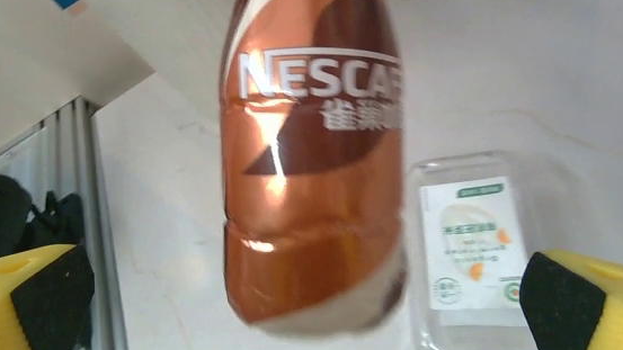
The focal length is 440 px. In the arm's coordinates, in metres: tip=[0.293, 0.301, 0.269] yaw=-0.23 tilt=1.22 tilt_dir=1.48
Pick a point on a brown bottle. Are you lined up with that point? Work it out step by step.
Brown bottle: at (310, 87)
Spot straight below the gripper: (333, 297)
Offset right in the image ≈ 0.006 m, ignoring height (the point only appears left of the landing spot because of the viewpoint)
Offset up in the image ≈ 0.040 m
Image right, in the arm's axes = (cos(yaw), sin(yaw)) = (cos(-0.23), sin(-0.23)) = (0.974, -0.228)
Image up, in the arm's axes = (-sin(yaw), cos(yaw)) = (0.228, 0.974)
Move = offset right × image right + offset up × image up = 0.006 × (0.974, -0.228) + 0.040 × (0.228, 0.974) = (0.015, 0.038) m
Target = tip + move = (0.293, 0.301) + (0.015, 0.038) = (0.308, 0.339) m
Distance to move = √(0.015² + 0.038²) = 0.041 m
Lined up (within 0.02 m)? 0.041 ≥ 0.02, so no
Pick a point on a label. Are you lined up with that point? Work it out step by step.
Label: at (473, 236)
Spot straight below the gripper: (333, 297)
Offset right in the image ≈ 0.038 m
Offset up in the image ≈ 0.093 m
Image right, in the arm's axes = (cos(yaw), sin(yaw)) = (cos(-0.23), sin(-0.23)) = (0.974, -0.228)
Image up, in the arm's axes = (-sin(yaw), cos(yaw)) = (0.228, 0.974)
Move = offset right × image right + offset up × image up = 0.038 × (0.974, -0.228) + 0.093 × (0.228, 0.974) = (0.058, 0.082) m
Target = tip + move = (0.293, 0.301) + (0.058, 0.082) = (0.351, 0.383) m
Distance to move = √(0.058² + 0.082²) = 0.100 m
Lined up (within 0.02 m)? 0.100 ≥ 0.02, so no
